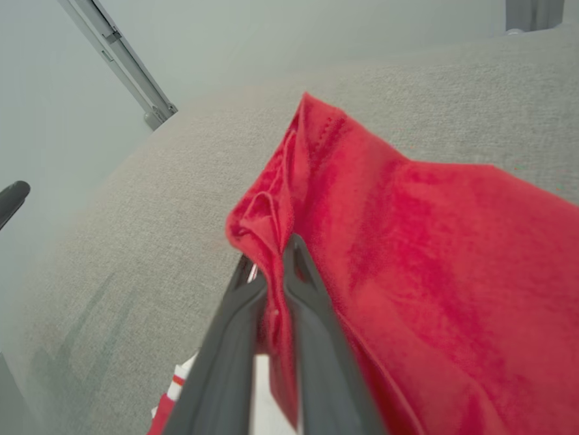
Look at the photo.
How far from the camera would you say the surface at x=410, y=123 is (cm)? 25.2 centimetres
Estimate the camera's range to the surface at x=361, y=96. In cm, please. 31.2 centimetres
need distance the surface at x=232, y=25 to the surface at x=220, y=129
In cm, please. 49.3 centimetres
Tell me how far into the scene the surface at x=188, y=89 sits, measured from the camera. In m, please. 0.978 metres
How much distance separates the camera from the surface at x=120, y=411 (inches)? 8.2 inches
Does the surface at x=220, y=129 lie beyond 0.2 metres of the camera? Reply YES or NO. YES
